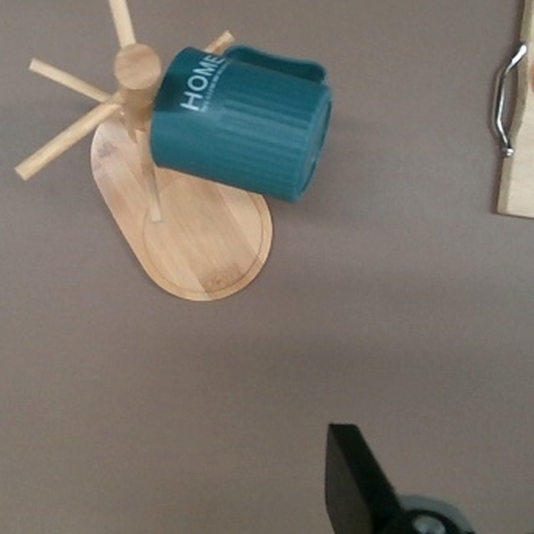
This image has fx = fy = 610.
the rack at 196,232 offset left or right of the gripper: right by 2.1 centimetres
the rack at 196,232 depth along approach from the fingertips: 44.3 centimetres
